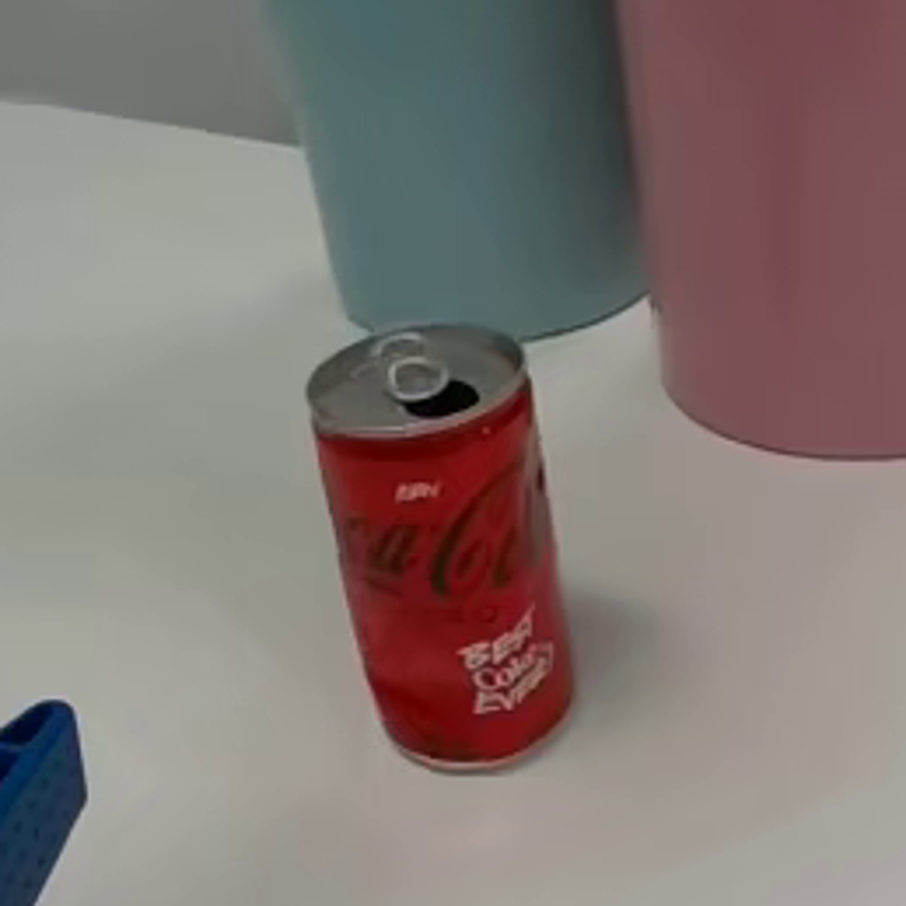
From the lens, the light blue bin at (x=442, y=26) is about 49.8cm away.
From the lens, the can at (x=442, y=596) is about 32.2cm away.
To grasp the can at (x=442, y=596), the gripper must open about 5.2cm.
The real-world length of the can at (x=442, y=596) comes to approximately 11.1cm.
